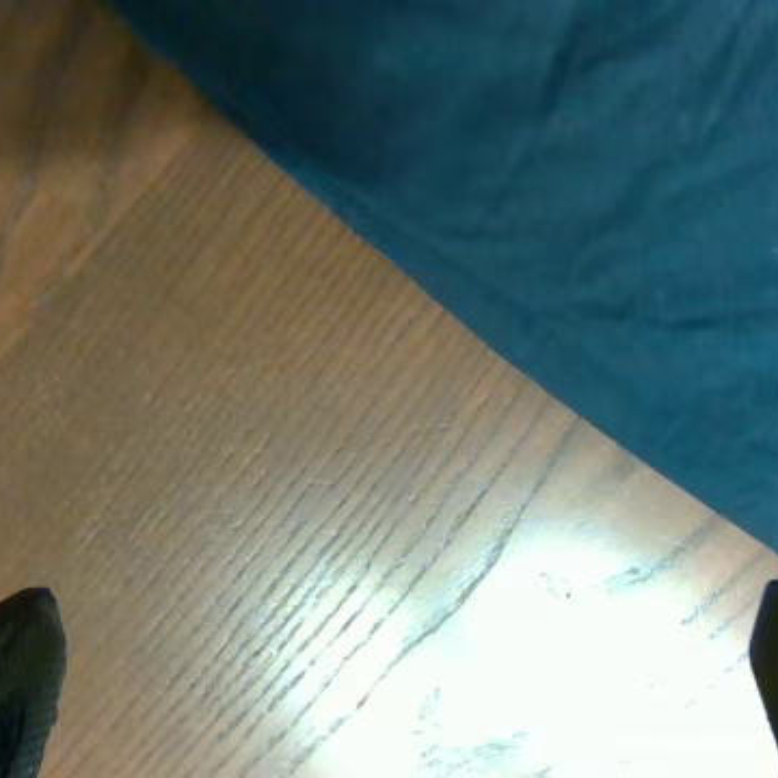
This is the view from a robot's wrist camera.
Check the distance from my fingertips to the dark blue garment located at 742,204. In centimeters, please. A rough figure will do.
roughly 18 centimeters
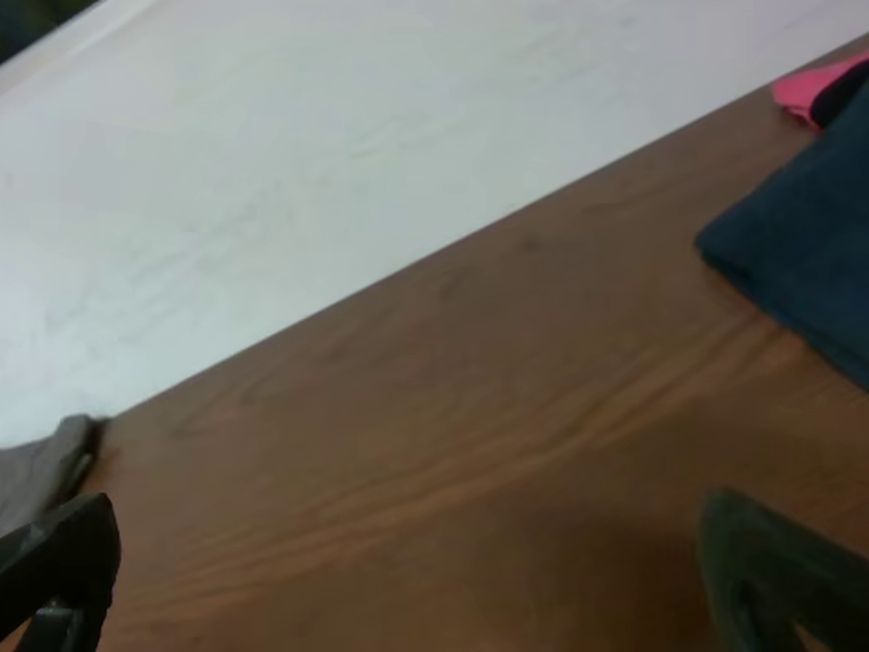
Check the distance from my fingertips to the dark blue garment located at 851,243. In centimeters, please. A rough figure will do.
roughly 39 centimeters
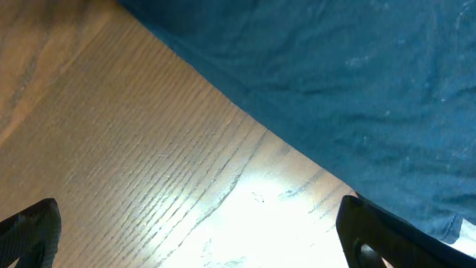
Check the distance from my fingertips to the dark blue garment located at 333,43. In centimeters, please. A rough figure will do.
roughly 18 centimeters
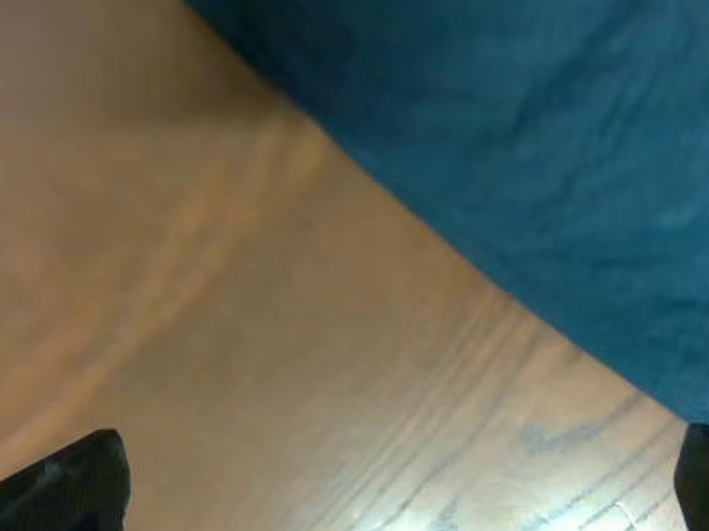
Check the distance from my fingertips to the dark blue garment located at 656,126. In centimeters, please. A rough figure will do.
roughly 25 centimeters
